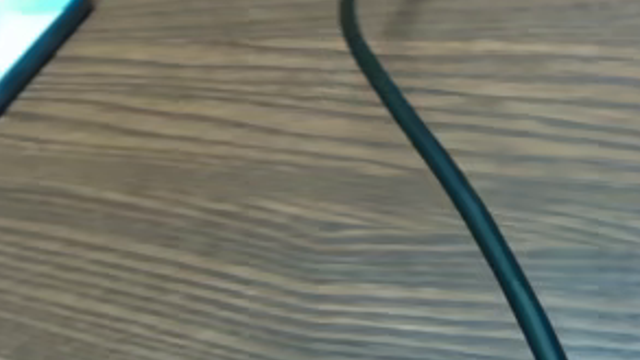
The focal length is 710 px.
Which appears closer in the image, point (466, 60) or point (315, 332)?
point (315, 332)

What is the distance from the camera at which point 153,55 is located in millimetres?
270

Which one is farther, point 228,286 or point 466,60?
point 466,60

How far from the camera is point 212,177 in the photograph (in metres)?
0.22

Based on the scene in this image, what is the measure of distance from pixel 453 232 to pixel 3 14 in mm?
222

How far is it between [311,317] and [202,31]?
5.29 inches

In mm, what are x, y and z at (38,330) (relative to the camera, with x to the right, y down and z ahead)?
(-83, 44, 205)

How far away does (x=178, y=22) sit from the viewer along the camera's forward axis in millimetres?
279

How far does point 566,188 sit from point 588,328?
0.131 ft

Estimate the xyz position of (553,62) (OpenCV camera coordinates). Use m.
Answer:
(0.069, -0.035, 0.213)

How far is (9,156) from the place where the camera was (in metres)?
0.26

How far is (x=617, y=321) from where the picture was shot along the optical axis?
0.16 m

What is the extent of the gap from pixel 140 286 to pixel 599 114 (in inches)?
5.44

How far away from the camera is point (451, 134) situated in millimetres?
207

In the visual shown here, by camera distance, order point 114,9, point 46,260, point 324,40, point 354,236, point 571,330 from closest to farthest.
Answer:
point 571,330
point 354,236
point 46,260
point 324,40
point 114,9

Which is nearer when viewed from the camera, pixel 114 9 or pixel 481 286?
pixel 481 286

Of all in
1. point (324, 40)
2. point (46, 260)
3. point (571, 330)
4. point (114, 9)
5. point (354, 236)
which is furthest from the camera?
point (114, 9)

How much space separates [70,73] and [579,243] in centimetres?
20.0

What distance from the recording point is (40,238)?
22.8 centimetres

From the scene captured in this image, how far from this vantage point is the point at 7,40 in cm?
28.8

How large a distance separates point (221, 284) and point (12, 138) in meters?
0.12

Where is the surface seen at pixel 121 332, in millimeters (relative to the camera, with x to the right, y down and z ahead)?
(-56, 43, 196)

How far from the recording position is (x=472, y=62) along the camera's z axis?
0.730 feet
